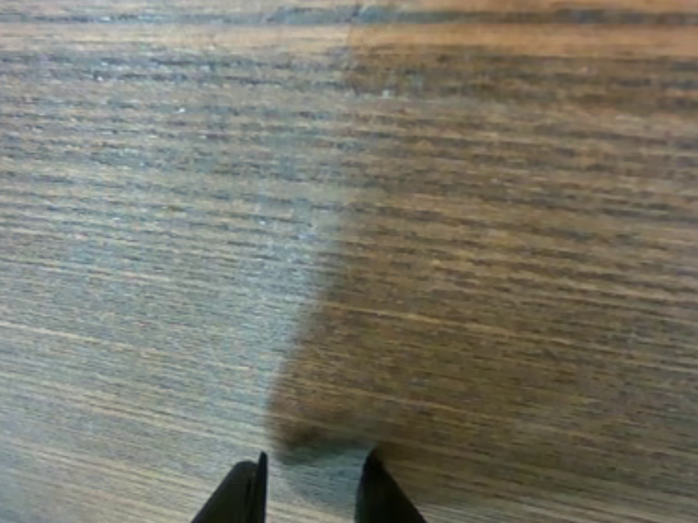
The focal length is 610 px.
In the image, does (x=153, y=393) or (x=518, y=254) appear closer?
(x=518, y=254)

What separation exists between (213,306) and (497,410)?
0.04 m

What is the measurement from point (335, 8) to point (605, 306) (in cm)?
4.2

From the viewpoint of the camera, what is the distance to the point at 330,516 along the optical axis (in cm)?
10.4

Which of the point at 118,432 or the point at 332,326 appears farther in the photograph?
the point at 118,432

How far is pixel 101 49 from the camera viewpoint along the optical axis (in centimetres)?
6.4

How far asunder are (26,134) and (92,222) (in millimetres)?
13

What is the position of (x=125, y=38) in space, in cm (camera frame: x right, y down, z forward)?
(-2.4, -2.4, 6.3)

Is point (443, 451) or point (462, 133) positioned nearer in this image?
point (462, 133)

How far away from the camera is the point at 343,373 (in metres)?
0.08

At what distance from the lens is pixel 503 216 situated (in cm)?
6.3

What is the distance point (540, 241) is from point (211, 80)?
3.8 centimetres

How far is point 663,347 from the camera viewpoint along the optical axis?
67 millimetres

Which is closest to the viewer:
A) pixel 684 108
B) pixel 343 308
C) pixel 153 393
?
pixel 684 108

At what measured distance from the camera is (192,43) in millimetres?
61

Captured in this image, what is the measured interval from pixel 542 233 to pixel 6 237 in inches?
2.88

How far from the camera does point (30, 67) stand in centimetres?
6.8

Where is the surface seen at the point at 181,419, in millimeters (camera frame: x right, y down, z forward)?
(-28, 27, 99)

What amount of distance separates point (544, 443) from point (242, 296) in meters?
0.04

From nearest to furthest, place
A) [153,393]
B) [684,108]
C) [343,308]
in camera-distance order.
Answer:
[684,108] < [343,308] < [153,393]

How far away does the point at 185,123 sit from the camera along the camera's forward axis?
0.07 meters

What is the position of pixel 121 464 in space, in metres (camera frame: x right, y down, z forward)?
(-0.044, 0.039, 0.113)

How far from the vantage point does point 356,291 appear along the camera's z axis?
0.242 feet
